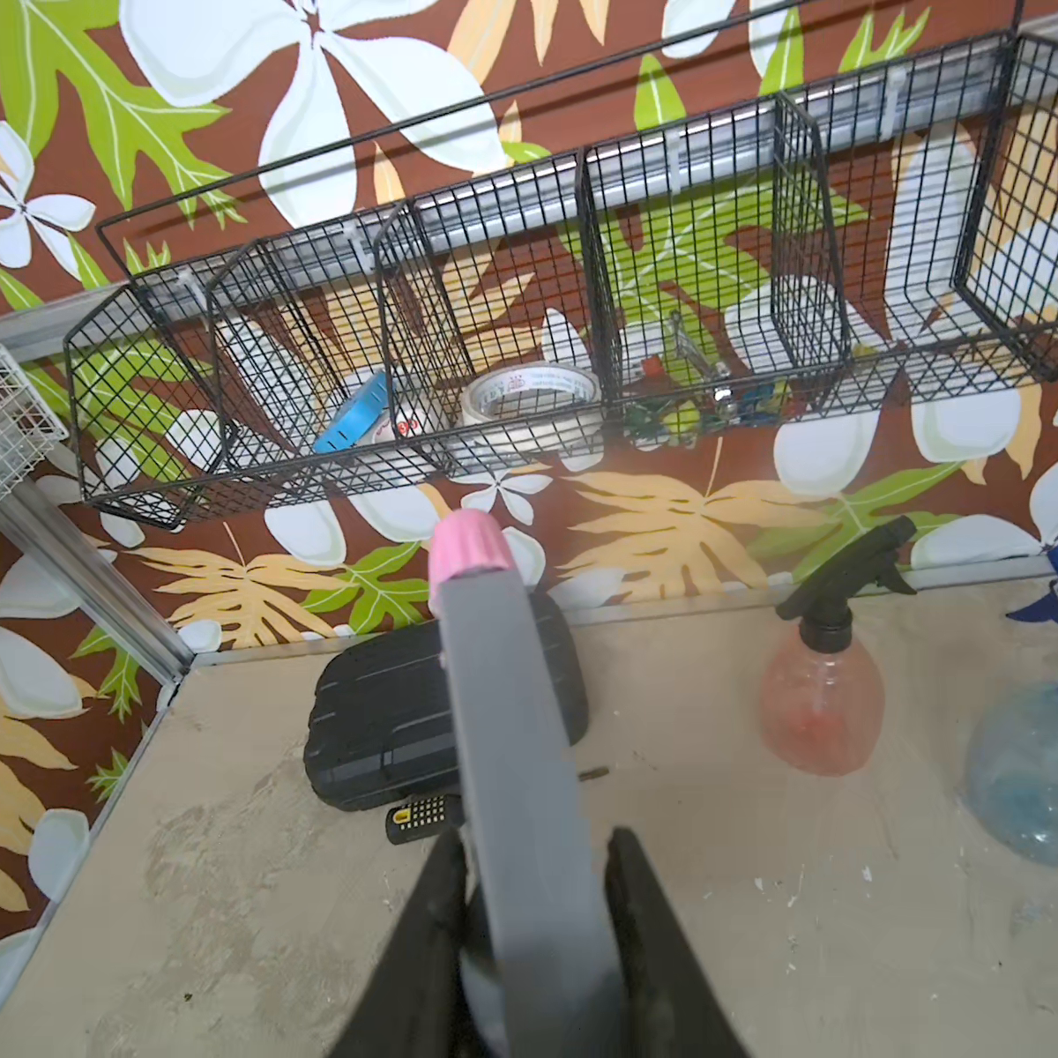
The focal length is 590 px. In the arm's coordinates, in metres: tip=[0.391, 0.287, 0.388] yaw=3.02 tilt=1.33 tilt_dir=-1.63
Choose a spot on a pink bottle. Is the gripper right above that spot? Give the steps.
Pink bottle: at (824, 692)
Spot straight below the gripper: (533, 866)
Error right in the picture ~ 0.130 m
Error up in the picture ~ 0.202 m
Picture right, in the arm's axes = (cos(yaw), sin(yaw)) = (cos(3.02), sin(3.02)) = (-0.993, 0.121)
Picture up, in the arm's axes = (-sin(yaw), cos(yaw)) = (-0.121, -0.993)
Move = error right * picture right + error up * picture up = 0.130 * (-0.993, 0.121) + 0.202 * (-0.121, -0.993) = (-0.154, -0.185) m
Target = tip + move = (0.391, 0.287) + (-0.154, -0.185) = (0.237, 0.102) m
Distance to move = sqrt((-0.154)**2 + (-0.185)**2) = 0.241 m
Lined up (within 0.02 m)? 0.241 >= 0.02, so no
